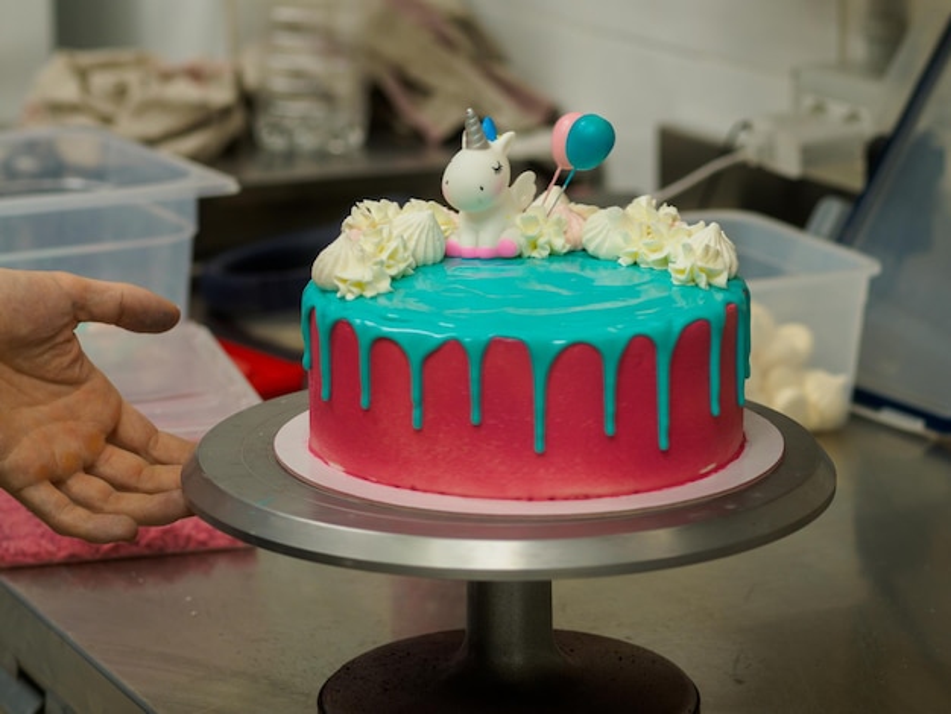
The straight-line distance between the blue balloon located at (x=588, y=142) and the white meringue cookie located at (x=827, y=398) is 0.50 m.
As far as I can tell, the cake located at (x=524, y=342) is 1.09 m from the camera.
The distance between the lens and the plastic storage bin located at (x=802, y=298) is 1.64 m.
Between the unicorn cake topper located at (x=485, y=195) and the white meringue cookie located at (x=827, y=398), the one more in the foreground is the unicorn cake topper.
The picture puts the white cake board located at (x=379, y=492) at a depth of 1.12 m.
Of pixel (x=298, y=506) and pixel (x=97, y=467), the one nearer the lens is pixel (x=298, y=506).
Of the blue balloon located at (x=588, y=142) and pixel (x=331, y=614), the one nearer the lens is the blue balloon located at (x=588, y=142).
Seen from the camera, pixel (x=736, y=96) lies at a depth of 2.06 m.
